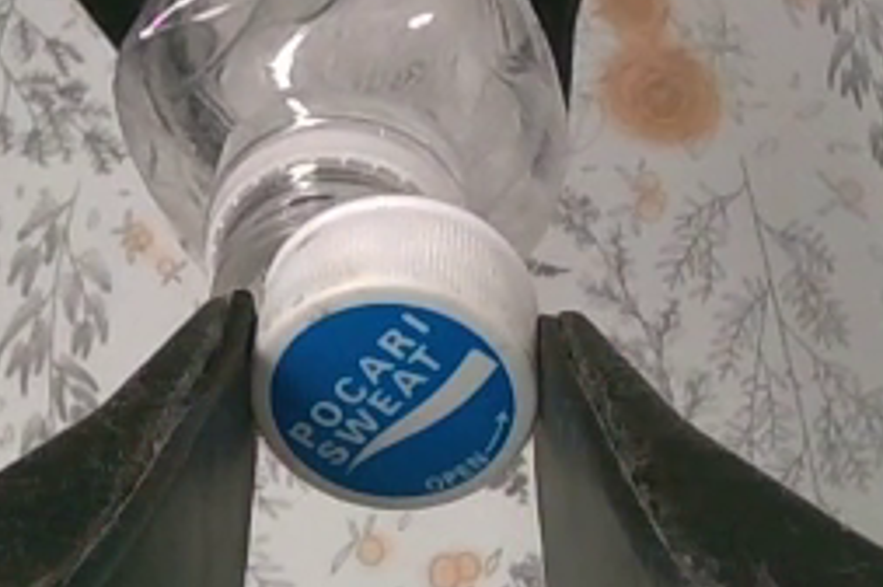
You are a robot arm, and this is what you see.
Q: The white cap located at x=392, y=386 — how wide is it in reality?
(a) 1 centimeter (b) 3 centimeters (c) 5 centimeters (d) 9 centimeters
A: (b) 3 centimeters
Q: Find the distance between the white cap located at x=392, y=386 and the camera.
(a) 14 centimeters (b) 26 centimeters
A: (a) 14 centimeters
